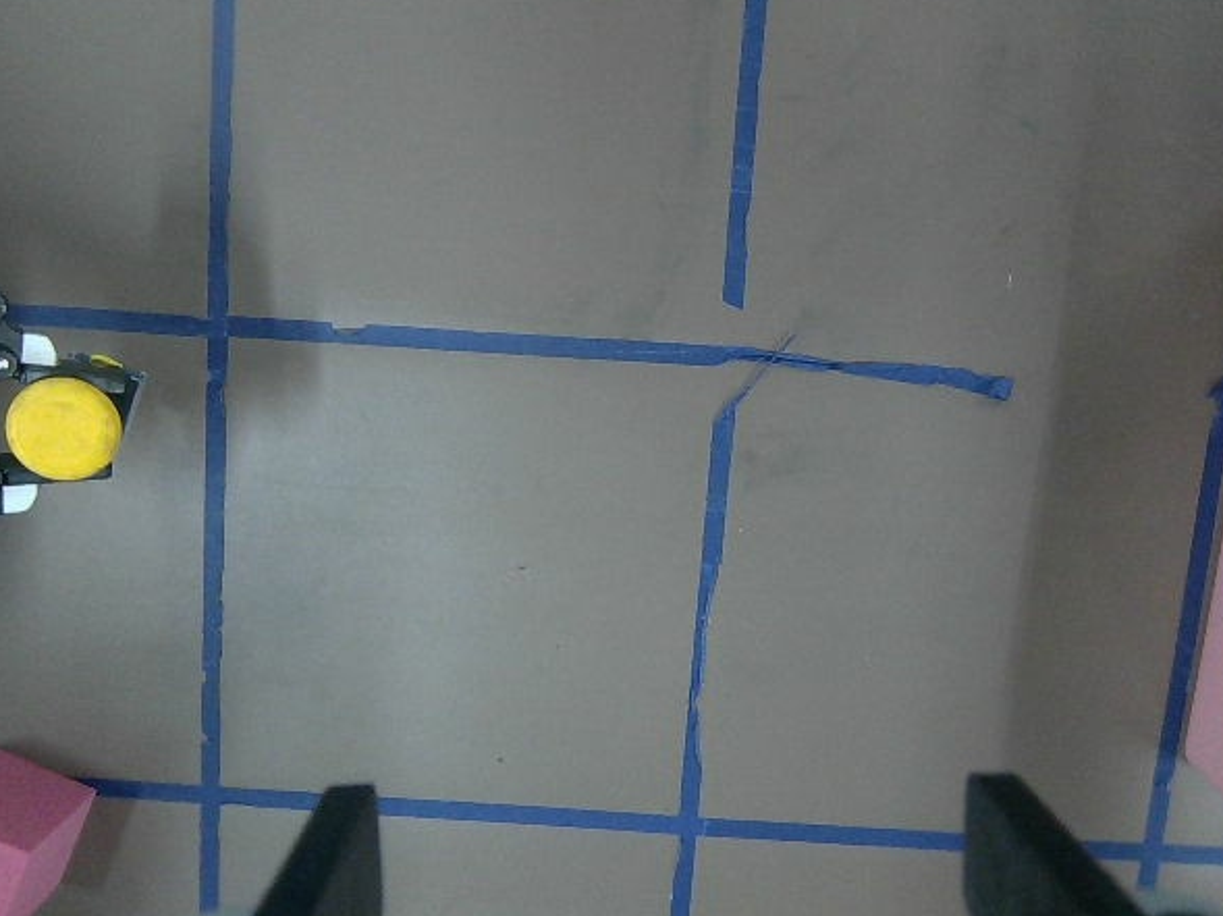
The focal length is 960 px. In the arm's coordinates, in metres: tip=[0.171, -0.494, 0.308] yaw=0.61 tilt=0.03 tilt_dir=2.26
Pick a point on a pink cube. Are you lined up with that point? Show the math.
Pink cube: at (5, 819)
Going straight down, the gripper lands at: (626, 528)
Offset right in the image ~ -0.291 m
Offset up in the image ~ -0.125 m
Image right, in the arm's axes = (cos(yaw), sin(yaw)) = (cos(0.61), sin(0.61)) = (0.820, 0.573)
Image up, in the arm's axes = (-sin(yaw), cos(yaw)) = (-0.573, 0.820)
Move = offset right * image right + offset up * image up = -0.291 * (0.820, 0.573) + (-0.125) * (-0.573, 0.820) = (-0.167, -0.269) m
Goal = tip + move = (0.171, -0.494) + (-0.167, -0.269) = (0.004, -0.763) m
Distance to move = sqrt((-0.167)**2 + (-0.269)**2) = 0.317 m
Lined up (within 0.02 m)? 0.317 >= 0.02, so no
